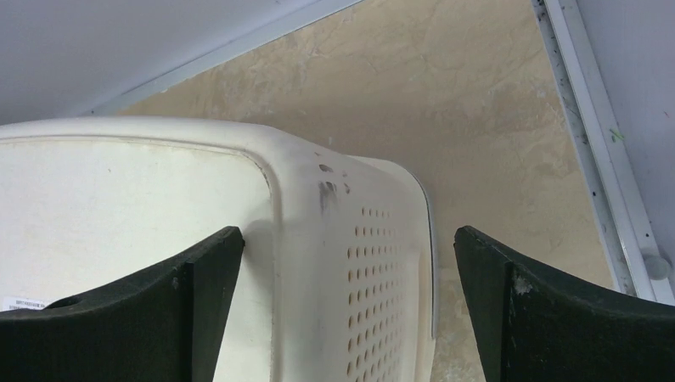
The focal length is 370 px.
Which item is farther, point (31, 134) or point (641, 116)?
point (641, 116)

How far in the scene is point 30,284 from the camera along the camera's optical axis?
0.209 meters

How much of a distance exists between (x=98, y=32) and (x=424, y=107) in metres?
0.347

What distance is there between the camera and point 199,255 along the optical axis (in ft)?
0.363

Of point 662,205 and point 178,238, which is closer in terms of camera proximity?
point 178,238

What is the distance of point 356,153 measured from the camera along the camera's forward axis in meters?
0.346

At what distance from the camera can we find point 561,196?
0.893 feet

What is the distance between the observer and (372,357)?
177mm

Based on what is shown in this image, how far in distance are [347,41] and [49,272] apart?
0.988 ft

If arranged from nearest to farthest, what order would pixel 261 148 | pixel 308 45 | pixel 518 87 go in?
pixel 261 148, pixel 518 87, pixel 308 45

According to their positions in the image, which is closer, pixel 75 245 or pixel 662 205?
pixel 75 245

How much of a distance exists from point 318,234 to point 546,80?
0.824ft

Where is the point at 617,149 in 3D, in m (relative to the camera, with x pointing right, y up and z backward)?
(0.219, 0.032, -0.275)

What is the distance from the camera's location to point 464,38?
0.316 meters

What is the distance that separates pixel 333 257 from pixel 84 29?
39.8 centimetres

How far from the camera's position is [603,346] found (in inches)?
2.38

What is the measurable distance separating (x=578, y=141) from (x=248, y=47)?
13.52 inches

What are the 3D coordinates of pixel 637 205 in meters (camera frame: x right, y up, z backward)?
(0.231, -0.011, -0.270)

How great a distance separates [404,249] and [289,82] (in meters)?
0.231

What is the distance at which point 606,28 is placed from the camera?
0.876 ft

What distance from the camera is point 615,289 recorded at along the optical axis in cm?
25.2

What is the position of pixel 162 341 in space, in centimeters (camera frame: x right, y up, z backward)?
(-4.1, -3.6, -8.8)

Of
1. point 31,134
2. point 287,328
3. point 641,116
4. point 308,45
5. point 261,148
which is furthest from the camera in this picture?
point 308,45
